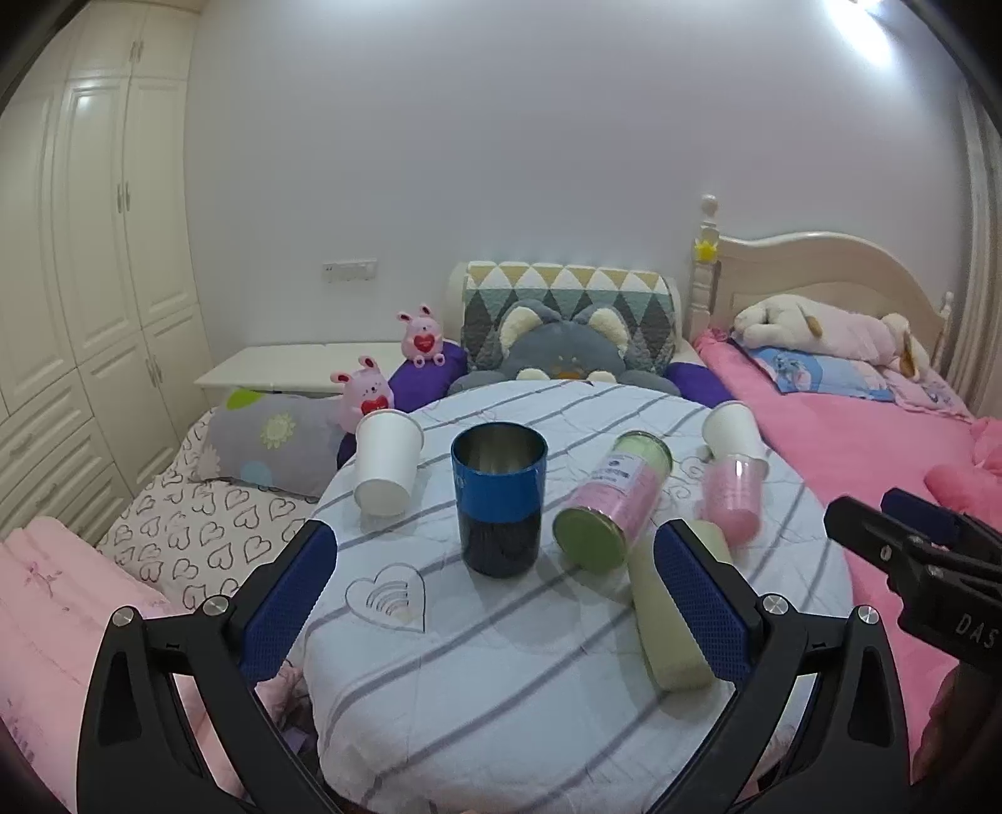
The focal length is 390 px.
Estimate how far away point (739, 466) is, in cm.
30.5
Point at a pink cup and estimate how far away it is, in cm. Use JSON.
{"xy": [732, 481], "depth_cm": 29.7}
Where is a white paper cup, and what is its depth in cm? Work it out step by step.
Position in the image: (391, 439)
Edge pixels: (356, 462), (417, 464)
Size in the image = sqrt((417 - 356)^2 + (464 - 462)^2) = 61 px
Actual size: about 5.8 cm
Depth = focal length * actual size / size in the image = 390 * 5.8 / 61 = 37.1 cm
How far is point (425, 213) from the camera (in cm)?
122.1
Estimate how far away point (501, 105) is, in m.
0.985
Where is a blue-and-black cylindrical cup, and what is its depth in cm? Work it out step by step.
Position in the image: (499, 462)
Edge pixels: (456, 499), (543, 499)
Size in the image = 543 - 456 = 87 px
Actual size: about 6.0 cm
Depth = focal length * actual size / size in the image = 390 * 6.0 / 87 = 26.9 cm
